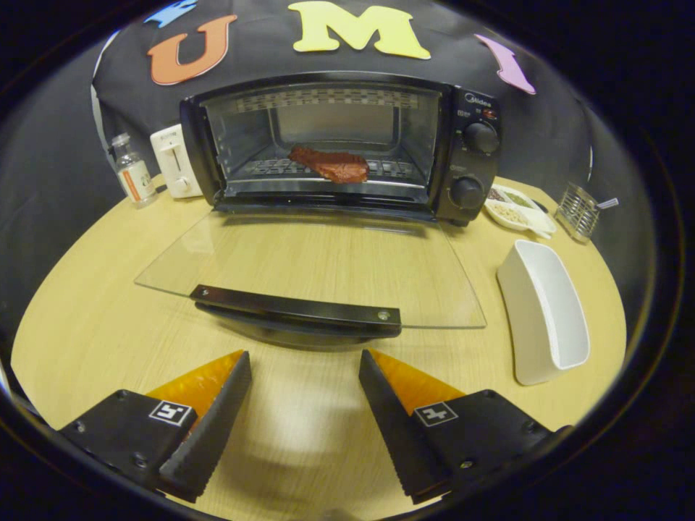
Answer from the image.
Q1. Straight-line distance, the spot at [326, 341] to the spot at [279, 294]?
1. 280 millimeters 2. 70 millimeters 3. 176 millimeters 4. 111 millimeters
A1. 2

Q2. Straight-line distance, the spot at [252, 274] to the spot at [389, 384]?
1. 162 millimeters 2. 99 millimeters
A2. 1

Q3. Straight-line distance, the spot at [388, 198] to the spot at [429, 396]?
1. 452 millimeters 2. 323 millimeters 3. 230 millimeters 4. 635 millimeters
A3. 3

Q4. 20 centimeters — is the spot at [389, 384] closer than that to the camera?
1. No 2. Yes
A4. 2

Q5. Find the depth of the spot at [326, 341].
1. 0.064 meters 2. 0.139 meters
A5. 2

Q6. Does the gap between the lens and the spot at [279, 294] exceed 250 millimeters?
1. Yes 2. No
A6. 2

